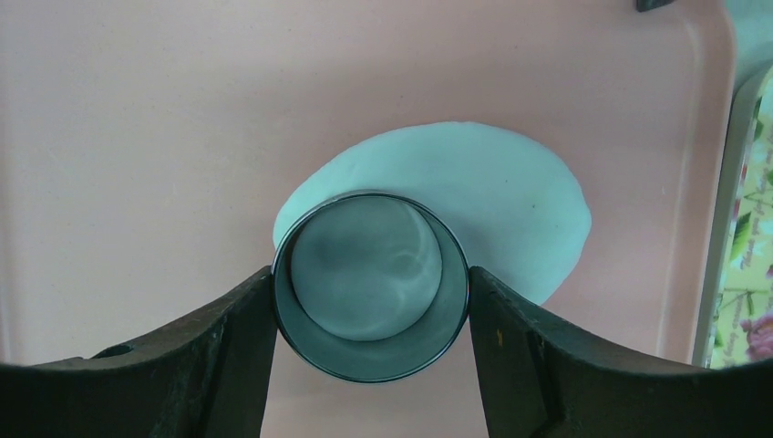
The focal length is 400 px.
**Question:** To swap the places of the round white dumpling wrapper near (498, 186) and the dough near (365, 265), which way in the image must the dough move, right or left?
**Answer:** right

**Question:** If a text caption were centered exactly between the round white dumpling wrapper and the dough, on which side of the caption would the round white dumpling wrapper be: left or right?
**Answer:** right

